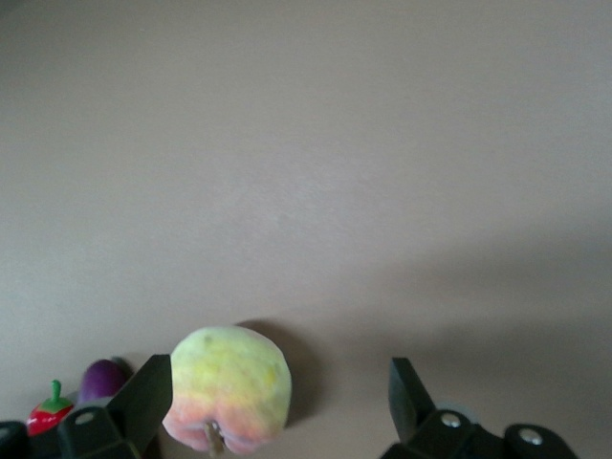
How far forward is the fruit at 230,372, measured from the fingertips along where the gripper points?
Roughly 4.5 cm
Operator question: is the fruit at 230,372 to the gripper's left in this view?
Yep
